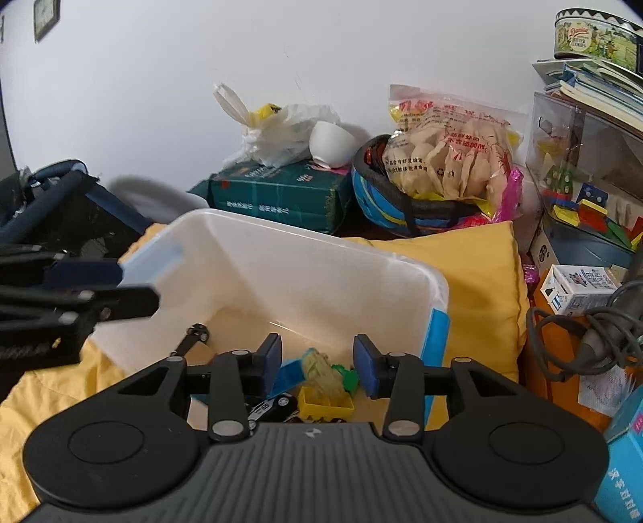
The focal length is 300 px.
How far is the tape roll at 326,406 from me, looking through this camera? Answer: No tape roll in view, so I can't say.
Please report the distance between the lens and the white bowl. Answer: It's about 0.493 meters away.
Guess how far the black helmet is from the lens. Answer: I don't see the black helmet anywhere in the frame.
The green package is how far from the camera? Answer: Maybe 0.495 meters.
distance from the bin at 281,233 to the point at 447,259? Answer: About 0.205 meters apart.
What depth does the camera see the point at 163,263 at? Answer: I'd estimate 0.270 meters.
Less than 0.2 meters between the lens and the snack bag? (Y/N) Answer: N
